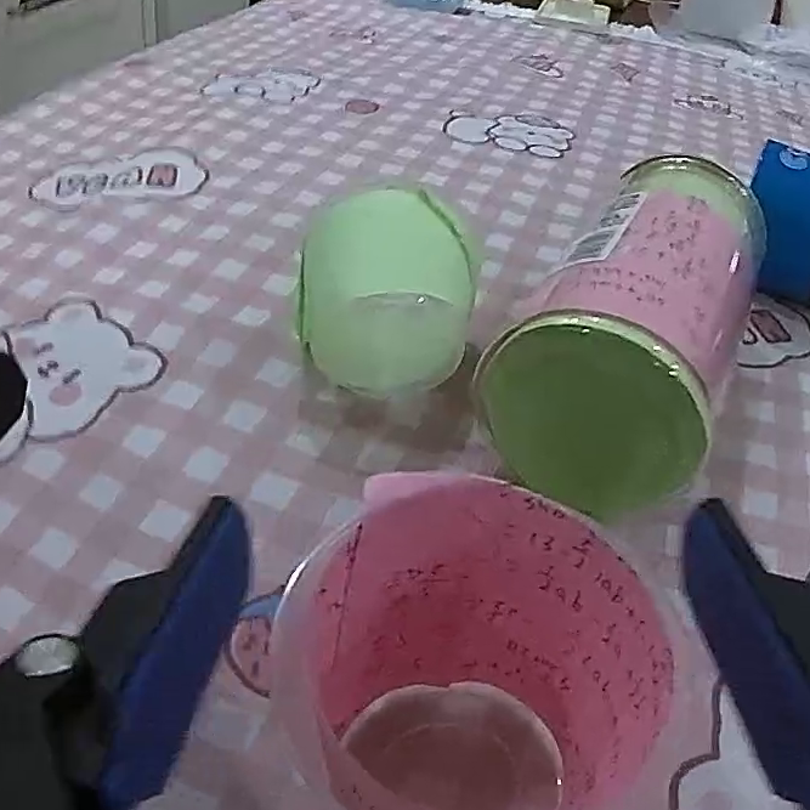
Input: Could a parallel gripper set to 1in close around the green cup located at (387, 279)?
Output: no
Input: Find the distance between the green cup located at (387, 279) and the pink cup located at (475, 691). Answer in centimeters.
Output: 11.8cm
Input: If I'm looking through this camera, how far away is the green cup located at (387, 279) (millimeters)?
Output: 220mm
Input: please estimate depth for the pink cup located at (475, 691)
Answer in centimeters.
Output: 16.2cm
